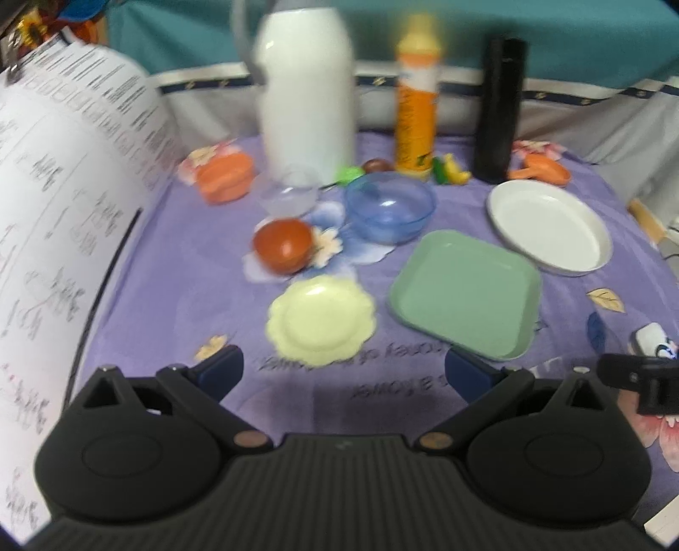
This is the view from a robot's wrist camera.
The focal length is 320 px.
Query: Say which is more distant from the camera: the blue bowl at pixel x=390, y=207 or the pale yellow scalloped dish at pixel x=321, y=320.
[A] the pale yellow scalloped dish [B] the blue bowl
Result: B
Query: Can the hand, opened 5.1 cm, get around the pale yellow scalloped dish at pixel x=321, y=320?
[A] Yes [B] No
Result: B
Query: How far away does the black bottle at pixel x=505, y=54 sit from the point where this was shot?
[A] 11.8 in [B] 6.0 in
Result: A
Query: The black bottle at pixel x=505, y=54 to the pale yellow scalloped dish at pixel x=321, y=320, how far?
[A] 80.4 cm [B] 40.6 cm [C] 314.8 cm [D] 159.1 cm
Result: B
